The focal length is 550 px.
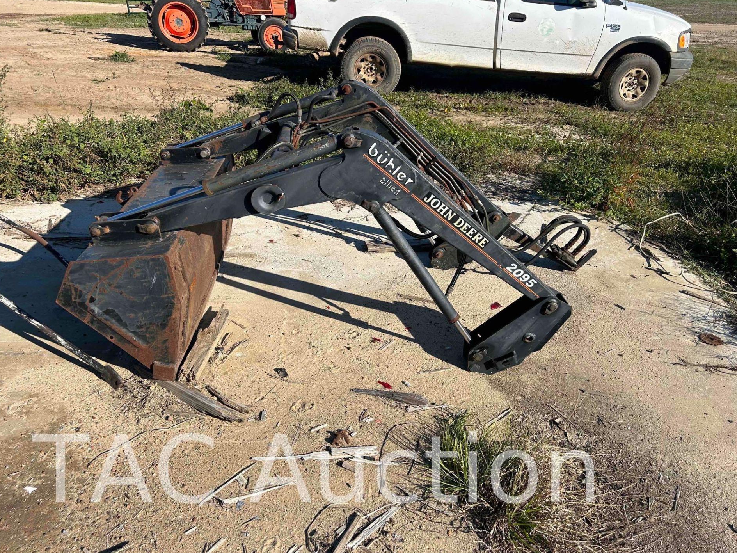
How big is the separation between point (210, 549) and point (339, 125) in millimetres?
2915

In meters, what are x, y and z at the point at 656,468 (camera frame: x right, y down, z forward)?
(1.66, 1.10, 3.14)

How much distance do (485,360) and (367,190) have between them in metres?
1.49

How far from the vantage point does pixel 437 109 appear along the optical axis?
967 cm

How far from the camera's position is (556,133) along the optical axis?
8768mm

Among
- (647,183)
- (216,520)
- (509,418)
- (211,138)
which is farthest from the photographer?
(647,183)

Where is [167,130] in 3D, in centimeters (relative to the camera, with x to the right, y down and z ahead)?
(-249, -182, 681)

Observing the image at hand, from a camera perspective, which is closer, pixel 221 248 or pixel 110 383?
pixel 110 383

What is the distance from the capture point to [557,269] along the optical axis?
5119 millimetres

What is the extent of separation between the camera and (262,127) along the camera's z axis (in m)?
4.12

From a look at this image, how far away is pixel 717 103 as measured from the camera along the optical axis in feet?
35.9

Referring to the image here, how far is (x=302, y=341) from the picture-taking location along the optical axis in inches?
157

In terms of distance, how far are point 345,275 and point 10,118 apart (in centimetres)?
643

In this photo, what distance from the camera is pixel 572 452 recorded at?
3.18 metres

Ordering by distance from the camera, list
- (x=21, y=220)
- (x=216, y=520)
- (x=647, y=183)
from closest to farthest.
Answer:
(x=216, y=520) → (x=21, y=220) → (x=647, y=183)

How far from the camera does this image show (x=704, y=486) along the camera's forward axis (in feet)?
10.0

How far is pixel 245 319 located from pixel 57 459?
1588 millimetres

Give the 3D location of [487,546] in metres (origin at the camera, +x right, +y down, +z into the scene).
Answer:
(0.58, 1.31, 2.66)

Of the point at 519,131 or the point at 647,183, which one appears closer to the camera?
the point at 647,183

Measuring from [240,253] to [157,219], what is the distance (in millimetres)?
2050

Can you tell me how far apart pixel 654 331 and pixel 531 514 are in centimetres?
228

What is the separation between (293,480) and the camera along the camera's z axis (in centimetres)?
293
